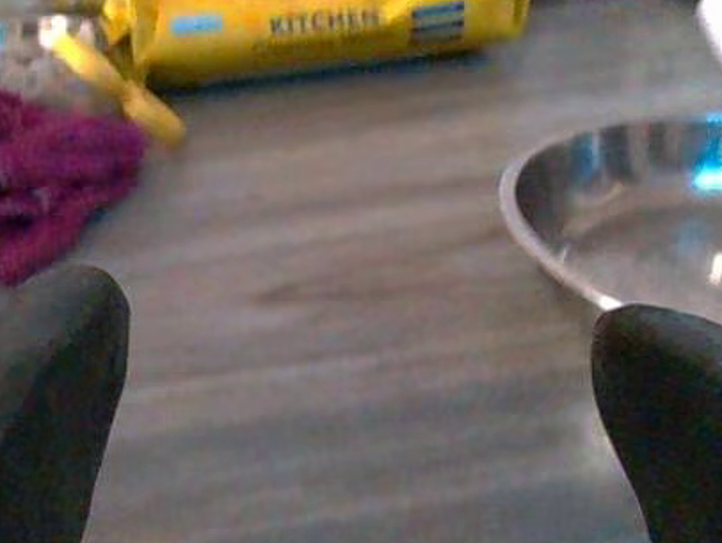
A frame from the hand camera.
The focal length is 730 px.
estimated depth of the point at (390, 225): 10.7 inches
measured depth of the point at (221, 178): 12.3 inches
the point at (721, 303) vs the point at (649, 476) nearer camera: the point at (649, 476)
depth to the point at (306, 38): 15.7 inches
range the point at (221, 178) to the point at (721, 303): 7.9 inches
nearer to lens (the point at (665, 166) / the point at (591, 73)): the point at (665, 166)
